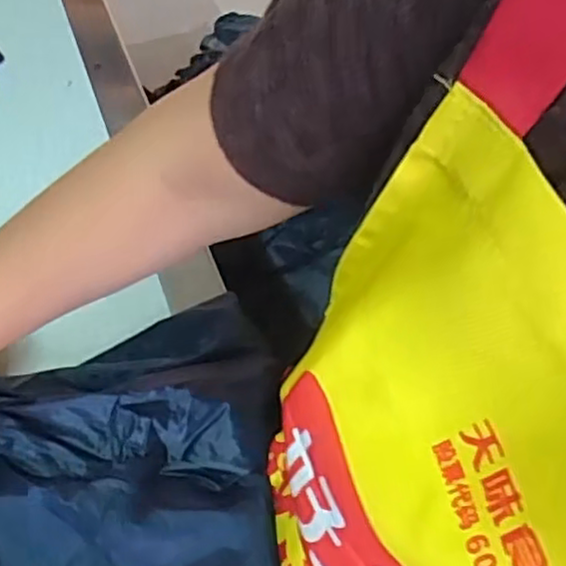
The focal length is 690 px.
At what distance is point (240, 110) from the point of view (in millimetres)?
303

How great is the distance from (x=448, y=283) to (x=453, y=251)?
10mm

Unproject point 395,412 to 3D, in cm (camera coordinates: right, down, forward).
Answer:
(3.6, 4.4, 24.5)

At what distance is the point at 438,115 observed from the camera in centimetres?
23.6

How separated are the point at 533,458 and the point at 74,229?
250mm

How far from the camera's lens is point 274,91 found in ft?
0.94

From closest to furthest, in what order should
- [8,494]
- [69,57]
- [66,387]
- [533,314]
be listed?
[533,314] → [8,494] → [66,387] → [69,57]

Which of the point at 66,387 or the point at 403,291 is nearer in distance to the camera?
the point at 403,291

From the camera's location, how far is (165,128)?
1.152 ft

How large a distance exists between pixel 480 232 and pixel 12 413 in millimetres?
358

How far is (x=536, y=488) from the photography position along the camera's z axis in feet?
0.68

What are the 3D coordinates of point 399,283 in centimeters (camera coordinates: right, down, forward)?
(3.8, 0.0, 24.5)

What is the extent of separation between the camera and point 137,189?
0.36m

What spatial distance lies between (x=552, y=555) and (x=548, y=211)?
3.63 inches

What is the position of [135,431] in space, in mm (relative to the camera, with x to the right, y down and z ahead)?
(-102, 102, 466)

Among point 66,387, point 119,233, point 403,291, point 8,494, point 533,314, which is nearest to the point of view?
point 533,314

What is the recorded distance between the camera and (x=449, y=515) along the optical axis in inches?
8.77

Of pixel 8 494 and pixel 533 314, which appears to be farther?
pixel 8 494

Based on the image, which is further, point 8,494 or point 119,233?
point 8,494

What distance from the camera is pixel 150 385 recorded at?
1.591ft

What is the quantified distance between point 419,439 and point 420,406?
0.035 feet

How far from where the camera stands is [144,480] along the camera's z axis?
44.4 centimetres

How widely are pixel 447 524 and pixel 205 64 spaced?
100.5 centimetres
